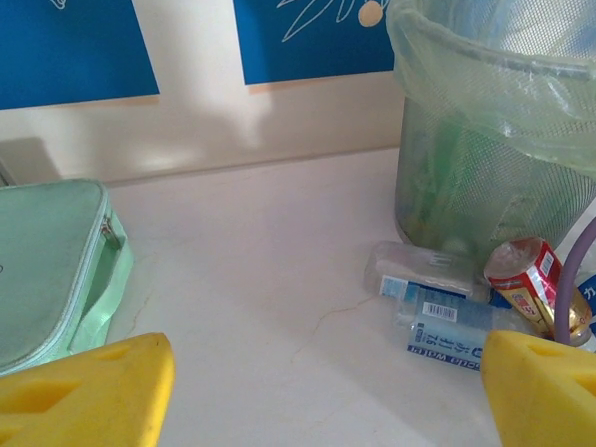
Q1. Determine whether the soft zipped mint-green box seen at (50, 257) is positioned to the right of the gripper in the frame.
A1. no

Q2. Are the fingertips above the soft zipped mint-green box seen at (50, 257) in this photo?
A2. No.

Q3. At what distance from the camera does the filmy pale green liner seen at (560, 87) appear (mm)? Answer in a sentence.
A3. In camera coordinates, the filmy pale green liner seen at (560, 87) has a depth of 275 mm.

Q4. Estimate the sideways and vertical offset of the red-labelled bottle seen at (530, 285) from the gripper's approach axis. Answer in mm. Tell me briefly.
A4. Go 190 mm to the right and 149 mm down.

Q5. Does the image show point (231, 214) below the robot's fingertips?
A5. No.

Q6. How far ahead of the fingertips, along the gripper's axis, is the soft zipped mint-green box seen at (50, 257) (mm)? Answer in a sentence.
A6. Moving straight along its axis, the tool tip reaches the level of the soft zipped mint-green box seen at (50, 257) after 265 mm.

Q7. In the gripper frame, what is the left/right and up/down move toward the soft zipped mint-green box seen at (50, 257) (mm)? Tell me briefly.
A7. It's 279 mm to the left and 147 mm down.

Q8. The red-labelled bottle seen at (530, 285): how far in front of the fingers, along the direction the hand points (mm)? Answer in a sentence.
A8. Measured along the approach axis, the fingertips are short of the red-labelled bottle seen at (530, 285) by 225 mm.

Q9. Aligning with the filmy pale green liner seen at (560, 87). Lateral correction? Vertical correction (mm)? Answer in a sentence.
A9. The horizontal and vertical correction to target the filmy pale green liner seen at (560, 87) is 166 mm to the right and 29 mm up.

